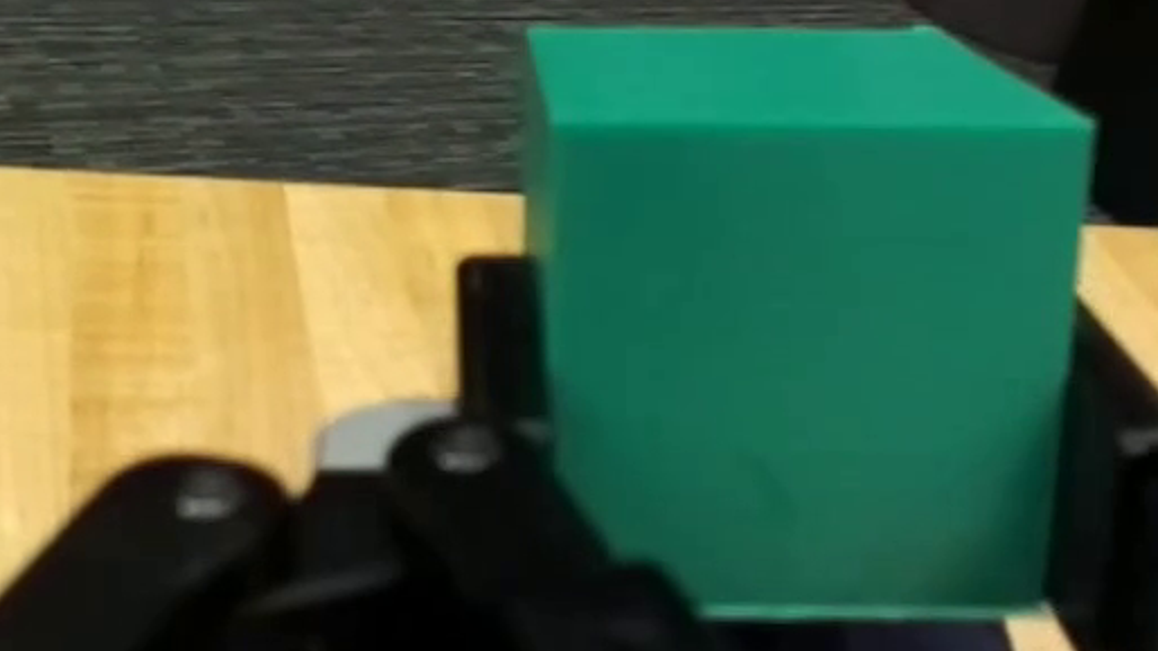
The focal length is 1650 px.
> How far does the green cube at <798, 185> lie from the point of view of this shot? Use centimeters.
The camera is 13.6 centimeters from the green cube at <798, 185>.
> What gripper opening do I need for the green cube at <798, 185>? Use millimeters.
I'd estimate 45 millimeters.
